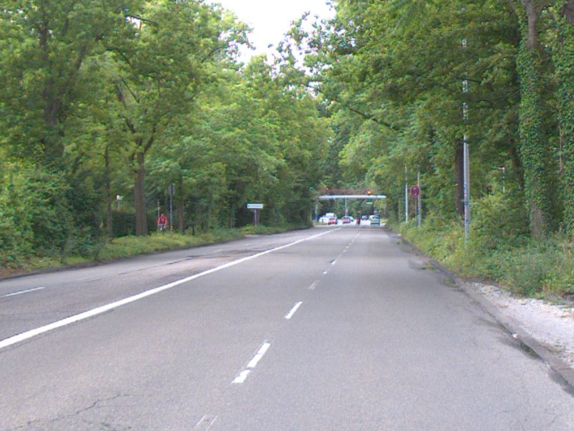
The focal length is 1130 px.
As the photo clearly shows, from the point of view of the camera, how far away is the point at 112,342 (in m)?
13.2

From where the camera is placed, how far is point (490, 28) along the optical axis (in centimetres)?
2477

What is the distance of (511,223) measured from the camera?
25244mm

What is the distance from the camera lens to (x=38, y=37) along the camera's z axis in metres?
45.4

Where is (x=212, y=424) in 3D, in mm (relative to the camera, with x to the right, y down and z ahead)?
(-532, 1417, 8144)

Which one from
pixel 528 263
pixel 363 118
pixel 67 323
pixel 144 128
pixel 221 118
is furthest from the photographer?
pixel 221 118

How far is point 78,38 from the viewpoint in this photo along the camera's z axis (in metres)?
40.9

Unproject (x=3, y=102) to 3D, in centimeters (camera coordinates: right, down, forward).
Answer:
(-1059, -404, 4346)

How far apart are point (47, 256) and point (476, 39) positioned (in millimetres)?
20045

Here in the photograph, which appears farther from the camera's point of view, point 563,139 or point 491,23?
point 491,23

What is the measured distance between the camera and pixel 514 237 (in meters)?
23.9

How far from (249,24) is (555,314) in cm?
4167

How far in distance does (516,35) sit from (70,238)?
1948 centimetres

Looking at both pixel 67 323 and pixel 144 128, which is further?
pixel 144 128

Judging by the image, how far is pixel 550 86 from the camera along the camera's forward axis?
2442 centimetres

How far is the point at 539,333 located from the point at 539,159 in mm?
9267

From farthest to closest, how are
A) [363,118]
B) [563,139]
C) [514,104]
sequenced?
[363,118], [514,104], [563,139]

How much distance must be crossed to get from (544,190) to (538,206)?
0.33 meters

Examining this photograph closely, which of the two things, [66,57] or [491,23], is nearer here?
[491,23]

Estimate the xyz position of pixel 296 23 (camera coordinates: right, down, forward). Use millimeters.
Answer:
(362, -6721, 41767)

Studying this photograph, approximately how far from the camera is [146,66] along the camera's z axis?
46.5m

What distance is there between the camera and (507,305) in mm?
17574

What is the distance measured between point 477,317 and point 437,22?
40.5 ft
